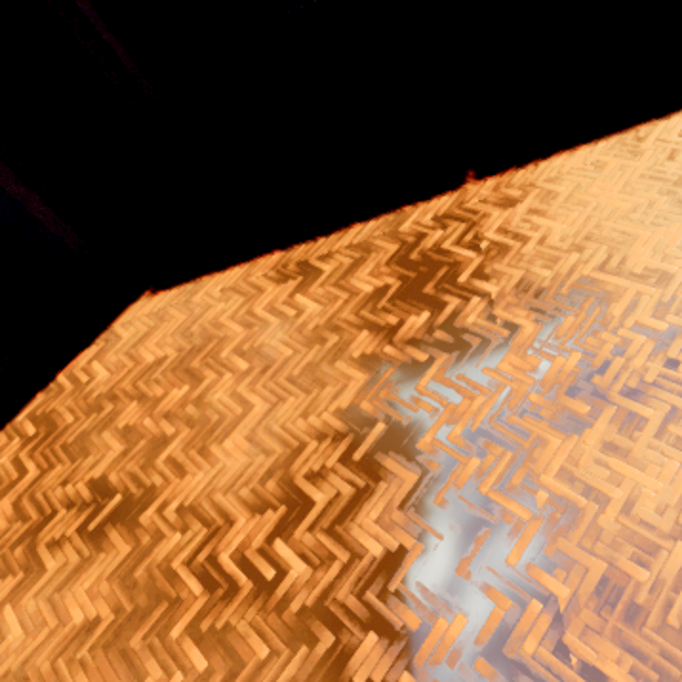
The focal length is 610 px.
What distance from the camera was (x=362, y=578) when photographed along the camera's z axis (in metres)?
4.25

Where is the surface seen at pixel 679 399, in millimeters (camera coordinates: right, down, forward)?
(2290, 394, 3872)

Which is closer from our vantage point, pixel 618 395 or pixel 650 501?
pixel 650 501

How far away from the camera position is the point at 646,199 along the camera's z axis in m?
4.97

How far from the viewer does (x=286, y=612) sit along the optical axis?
4.37 meters

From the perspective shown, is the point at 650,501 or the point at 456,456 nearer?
the point at 650,501

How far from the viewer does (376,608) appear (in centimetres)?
408

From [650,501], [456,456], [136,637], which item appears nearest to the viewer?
[650,501]

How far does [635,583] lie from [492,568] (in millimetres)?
858

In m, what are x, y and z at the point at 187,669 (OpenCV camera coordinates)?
(-0.99, 2.20, 4.48)

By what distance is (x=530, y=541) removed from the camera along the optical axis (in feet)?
12.6

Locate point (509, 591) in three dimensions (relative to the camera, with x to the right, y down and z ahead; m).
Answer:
(1.05, 1.53, 3.74)

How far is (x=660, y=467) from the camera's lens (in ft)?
12.1

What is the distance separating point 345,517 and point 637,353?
2.44 metres

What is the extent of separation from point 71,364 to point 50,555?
2307 millimetres

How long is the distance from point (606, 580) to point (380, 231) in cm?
398

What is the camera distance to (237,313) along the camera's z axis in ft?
21.6

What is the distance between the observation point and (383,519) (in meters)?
4.42

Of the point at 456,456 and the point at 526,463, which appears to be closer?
the point at 526,463

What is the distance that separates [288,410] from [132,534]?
1585 mm

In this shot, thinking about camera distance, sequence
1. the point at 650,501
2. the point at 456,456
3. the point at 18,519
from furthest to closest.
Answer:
the point at 18,519 > the point at 456,456 > the point at 650,501

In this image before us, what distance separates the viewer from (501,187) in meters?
5.89

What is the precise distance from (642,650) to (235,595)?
9.03 feet
